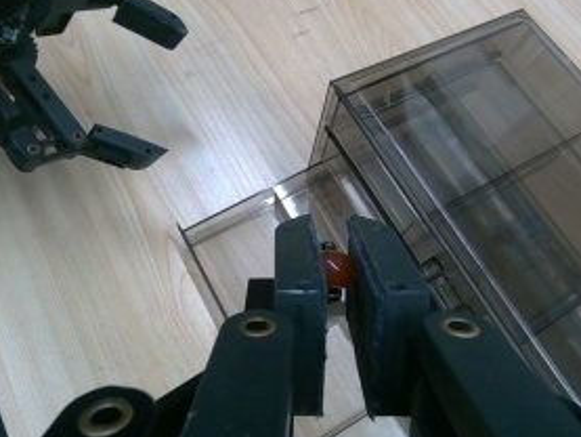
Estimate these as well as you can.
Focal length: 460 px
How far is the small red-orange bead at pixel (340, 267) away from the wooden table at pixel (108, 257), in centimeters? 23.9 cm.
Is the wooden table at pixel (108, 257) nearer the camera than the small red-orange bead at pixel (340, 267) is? No.
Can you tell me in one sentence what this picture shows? A dark robot gripper is positioned over an open drawer of a clear plastic drawer unit, with a small shiny red object between its jaws and another dark gripper in the upper left.
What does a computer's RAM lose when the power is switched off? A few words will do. Its stored data
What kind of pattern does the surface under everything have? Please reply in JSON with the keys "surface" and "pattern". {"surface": "light-colored tabletop or floor", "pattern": "wood grain"}
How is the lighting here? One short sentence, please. The light is fairly bright, with a shiny glare on the surface near the top center.
